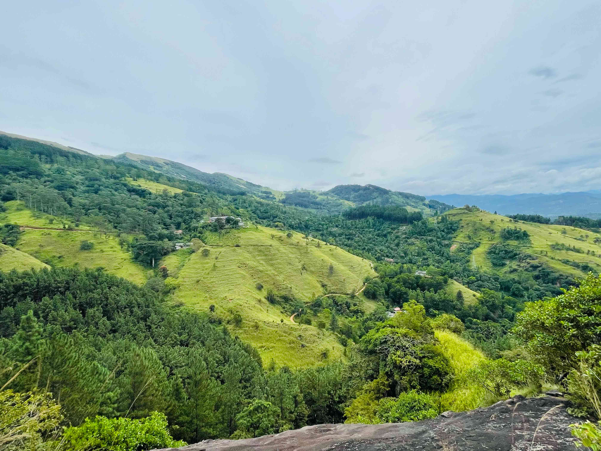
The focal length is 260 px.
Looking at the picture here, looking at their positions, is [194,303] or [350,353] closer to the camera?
[350,353]

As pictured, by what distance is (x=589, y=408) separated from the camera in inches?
243

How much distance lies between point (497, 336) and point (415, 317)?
5207 centimetres

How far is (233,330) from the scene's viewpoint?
5512cm

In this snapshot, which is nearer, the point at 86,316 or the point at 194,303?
the point at 86,316

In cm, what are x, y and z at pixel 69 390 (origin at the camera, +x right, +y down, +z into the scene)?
(-1504, 1078, 1675)

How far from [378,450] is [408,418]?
10.5 meters

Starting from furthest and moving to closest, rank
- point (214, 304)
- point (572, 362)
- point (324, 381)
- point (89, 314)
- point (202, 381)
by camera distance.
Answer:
point (214, 304) → point (89, 314) → point (324, 381) → point (202, 381) → point (572, 362)

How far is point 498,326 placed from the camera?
69.5 m

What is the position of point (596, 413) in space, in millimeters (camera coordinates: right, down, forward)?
(7035, 4471, 6105)

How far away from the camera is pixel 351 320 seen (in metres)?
72.6

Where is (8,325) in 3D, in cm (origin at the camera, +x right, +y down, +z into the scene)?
(-3978, 1354, 3497)

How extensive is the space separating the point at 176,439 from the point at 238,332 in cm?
3249

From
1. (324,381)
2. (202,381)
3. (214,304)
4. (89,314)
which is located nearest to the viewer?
(202,381)

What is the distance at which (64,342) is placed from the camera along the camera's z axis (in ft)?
59.0

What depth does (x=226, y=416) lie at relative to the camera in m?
25.2

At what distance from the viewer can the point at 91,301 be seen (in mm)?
43500

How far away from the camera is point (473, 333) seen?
6309 cm

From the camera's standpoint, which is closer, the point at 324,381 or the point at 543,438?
the point at 543,438

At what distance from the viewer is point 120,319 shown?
41.6m

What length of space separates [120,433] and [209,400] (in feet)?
42.4

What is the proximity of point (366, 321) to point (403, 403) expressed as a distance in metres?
59.3

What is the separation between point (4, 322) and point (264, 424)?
40.0 m
